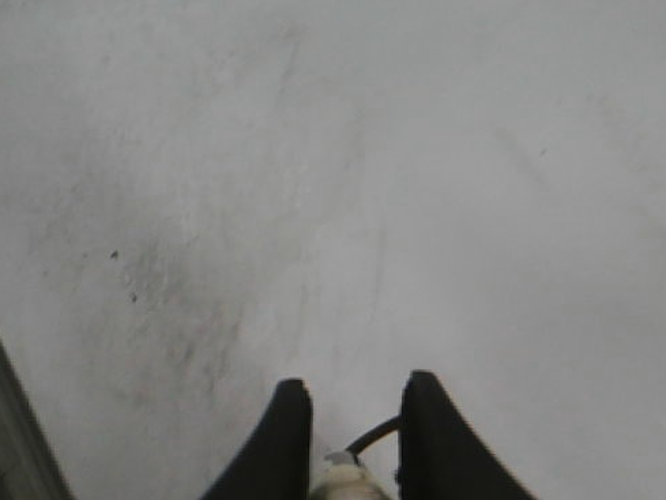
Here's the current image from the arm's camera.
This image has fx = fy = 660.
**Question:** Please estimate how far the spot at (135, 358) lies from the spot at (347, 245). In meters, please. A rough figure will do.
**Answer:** About 0.08 meters.

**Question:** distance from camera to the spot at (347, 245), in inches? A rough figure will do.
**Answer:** About 8 inches.

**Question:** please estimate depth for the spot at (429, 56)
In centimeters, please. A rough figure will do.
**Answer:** About 21 centimeters.

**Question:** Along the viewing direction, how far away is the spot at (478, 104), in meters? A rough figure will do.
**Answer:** About 0.20 meters.

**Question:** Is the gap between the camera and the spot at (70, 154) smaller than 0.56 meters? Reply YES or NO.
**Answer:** YES.

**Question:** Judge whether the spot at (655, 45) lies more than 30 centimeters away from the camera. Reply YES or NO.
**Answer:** NO.

